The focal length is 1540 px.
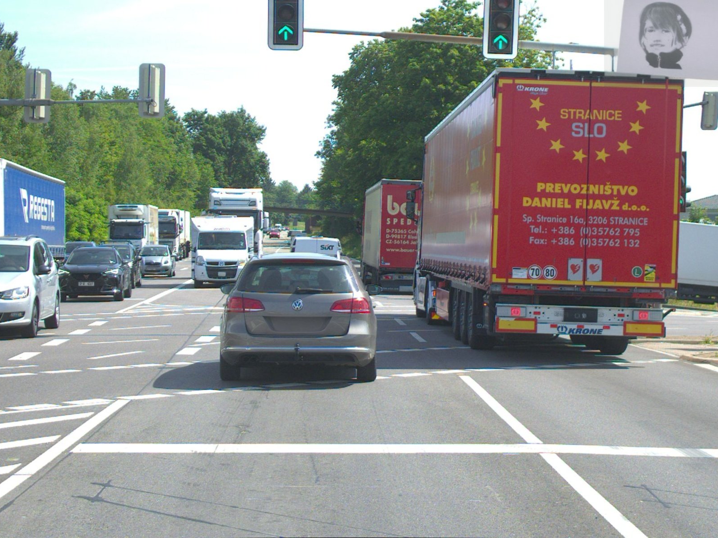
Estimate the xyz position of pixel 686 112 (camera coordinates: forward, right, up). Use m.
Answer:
(20.39, 4.34, 2.06)

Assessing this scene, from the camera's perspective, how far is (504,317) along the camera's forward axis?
2108cm

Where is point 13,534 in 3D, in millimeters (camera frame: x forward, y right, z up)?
(8228, -1850, -1411)

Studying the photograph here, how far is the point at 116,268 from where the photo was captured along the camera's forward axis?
42.5m

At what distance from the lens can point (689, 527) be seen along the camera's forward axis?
854 cm

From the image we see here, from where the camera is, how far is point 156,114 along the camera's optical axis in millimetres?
38206

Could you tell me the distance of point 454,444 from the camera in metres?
12.1

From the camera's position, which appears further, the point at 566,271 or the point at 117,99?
the point at 117,99

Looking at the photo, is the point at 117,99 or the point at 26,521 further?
the point at 117,99

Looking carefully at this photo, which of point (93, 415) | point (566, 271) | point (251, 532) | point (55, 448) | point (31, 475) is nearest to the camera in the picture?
point (251, 532)

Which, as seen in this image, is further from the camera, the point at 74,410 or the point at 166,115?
the point at 166,115

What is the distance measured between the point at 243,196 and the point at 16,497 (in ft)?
194

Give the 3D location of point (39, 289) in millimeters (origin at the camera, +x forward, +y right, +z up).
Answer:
(25545, -5321, -348)

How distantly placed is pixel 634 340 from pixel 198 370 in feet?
23.6

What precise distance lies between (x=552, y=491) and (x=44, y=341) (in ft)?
51.9

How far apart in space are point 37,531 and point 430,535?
210 cm

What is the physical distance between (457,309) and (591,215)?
7944 millimetres

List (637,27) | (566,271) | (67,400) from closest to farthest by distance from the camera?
1. (67,400)
2. (566,271)
3. (637,27)

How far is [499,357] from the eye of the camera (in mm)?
21642

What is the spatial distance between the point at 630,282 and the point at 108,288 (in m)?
24.5

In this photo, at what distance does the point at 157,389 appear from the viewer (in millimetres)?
16175

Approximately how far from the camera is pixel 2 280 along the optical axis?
84.0 ft

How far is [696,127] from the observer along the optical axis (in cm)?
2012
